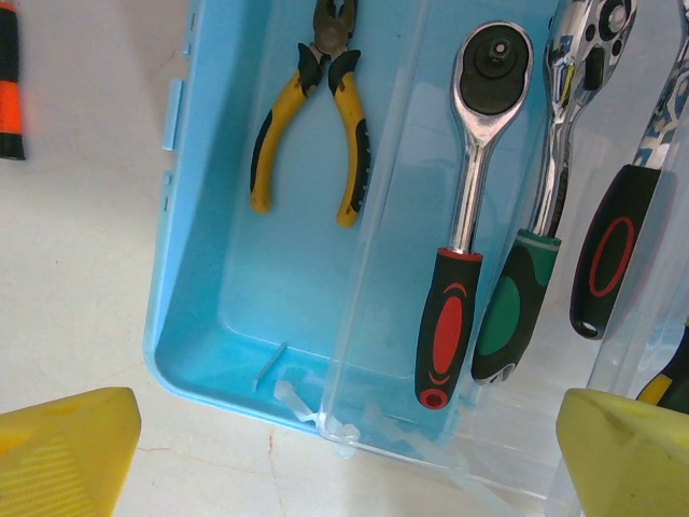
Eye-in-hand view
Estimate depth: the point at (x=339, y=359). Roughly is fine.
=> about 10 inches
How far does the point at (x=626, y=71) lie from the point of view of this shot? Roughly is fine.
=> about 9 inches
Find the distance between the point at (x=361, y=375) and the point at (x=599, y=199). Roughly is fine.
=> about 7 inches
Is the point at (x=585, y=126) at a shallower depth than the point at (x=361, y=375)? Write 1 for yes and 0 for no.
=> 1
